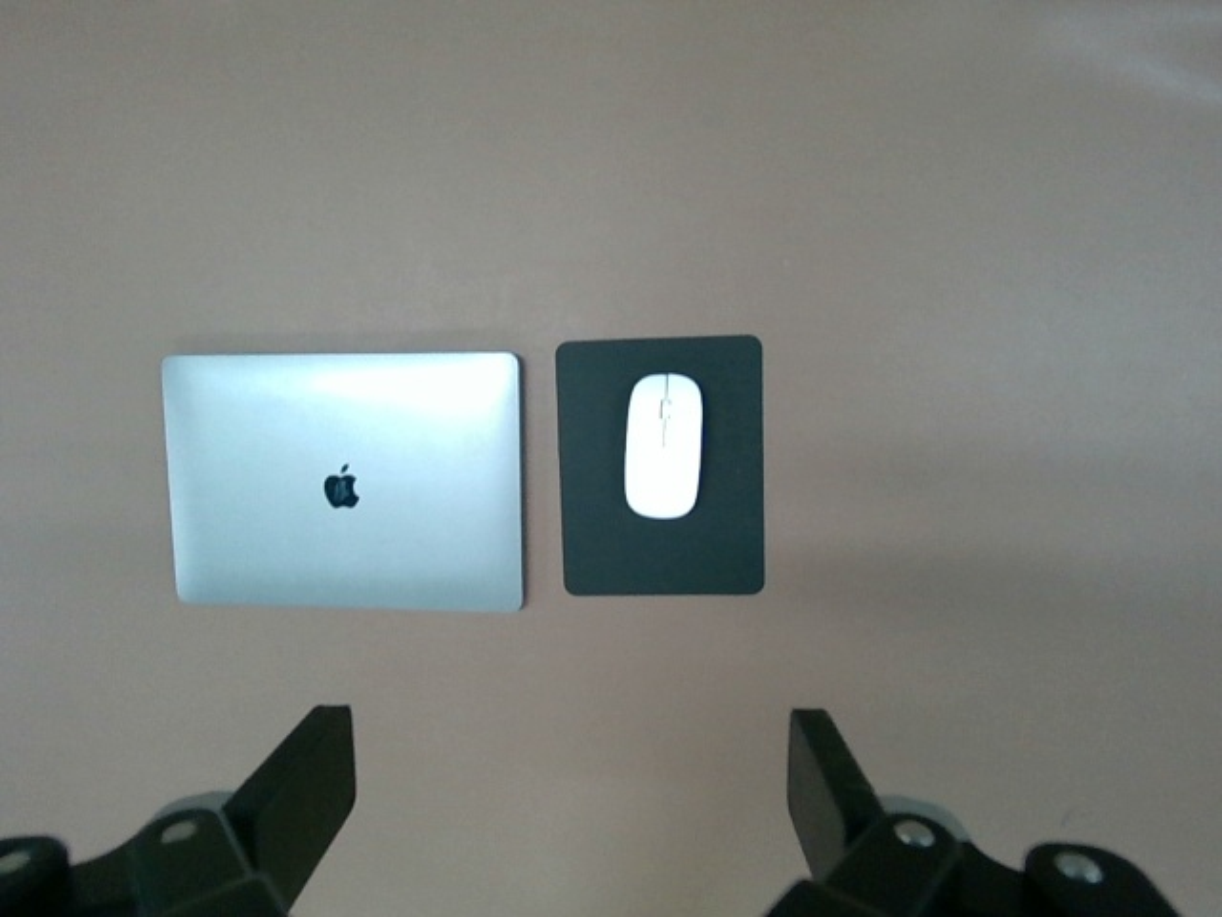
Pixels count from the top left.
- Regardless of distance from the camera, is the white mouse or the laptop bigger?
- The laptop.
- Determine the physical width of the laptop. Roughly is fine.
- 0.21 m.
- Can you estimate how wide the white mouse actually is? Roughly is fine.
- 0.06 m.
